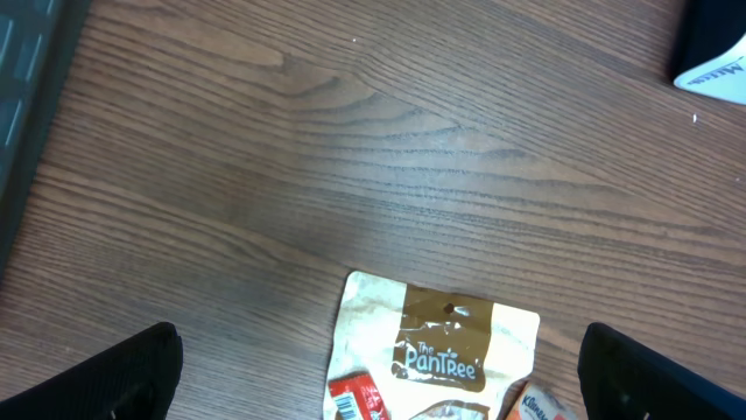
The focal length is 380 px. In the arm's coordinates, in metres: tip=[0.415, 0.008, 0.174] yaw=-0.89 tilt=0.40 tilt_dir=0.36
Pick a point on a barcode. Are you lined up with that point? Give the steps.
Barcode: at (345, 403)
Going straight down, the gripper lands at: (341, 238)
Error right in the image: about 0.002 m
Error up in the image: about -0.114 m
Image right, in the arm's axes = (cos(yaw), sin(yaw)) = (cos(-0.89), sin(-0.89)) = (0.629, -0.777)
Image up, in the arm's axes = (-sin(yaw), cos(yaw)) = (0.777, 0.629)
Move = error right * image right + error up * image up = 0.002 * (0.629, -0.777) + (-0.114) * (0.777, 0.629) = (-0.087, -0.073) m
Goal = tip + move = (0.415, 0.008) + (-0.087, -0.073) = (0.328, -0.065) m
Distance to move = sqrt((-0.087)^2 + (-0.073)^2) = 0.114 m
Lined up (within 0.02 m)? 0.114 >= 0.02, so no
